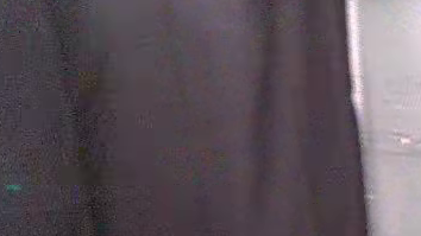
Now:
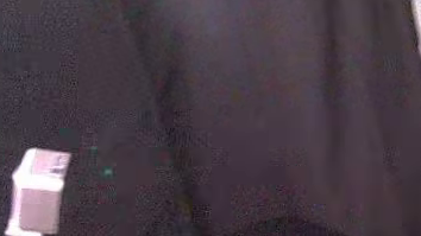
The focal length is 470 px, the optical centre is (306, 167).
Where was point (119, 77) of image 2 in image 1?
[34, 87]
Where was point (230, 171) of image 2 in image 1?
[145, 199]
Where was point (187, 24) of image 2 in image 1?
[117, 42]
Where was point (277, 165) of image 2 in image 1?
[198, 198]
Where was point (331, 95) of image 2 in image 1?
[261, 133]
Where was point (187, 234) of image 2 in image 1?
out of view
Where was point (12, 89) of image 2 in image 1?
out of view
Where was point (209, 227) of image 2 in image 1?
out of view
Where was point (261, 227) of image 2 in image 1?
out of view
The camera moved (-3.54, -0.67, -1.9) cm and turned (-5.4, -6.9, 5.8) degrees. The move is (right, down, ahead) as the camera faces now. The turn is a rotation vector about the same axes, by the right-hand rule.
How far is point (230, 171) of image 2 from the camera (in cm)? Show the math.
In image 1: (145, 199)
Lens distortion: small
Corrected for the turn = (145, 199) rotated by (5.4, 6.9, -5.8) degrees = (208, 167)
Disparity in x = 208 − 230 = -22 px
Pixels from centre = 208 − 306 = -98 px
Depth = (focal length × move right − pixels from centre × move ahead) ÷ disparity = (470 × (-3.54) − (-98) × (-1.9)) ÷ (-22) = (-1663.8 − 186.2) ÷ (-22) = -1850 ÷ (-22) = 84.1 cm
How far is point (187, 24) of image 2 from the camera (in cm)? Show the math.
In image 1: (117, 42)
Lens distortion: small
Corrected for the turn = (117, 42) rotated by (5.4, 6.9, -5.8) degrees = (162, 17)
Disparity in x = 162 − 187 = -25 px
Pixels from centre = 162 − 306 = -144 px
Depth = (focal length × move right − pixels from centre × move ahead) ÷ disparity = (470 × (-3.54) − (-144) × (-1.9)) ÷ (-25) = (-1663.8 − 273.6) ÷ (-25) = -1937.4 ÷ (-25) = 77.5 cm
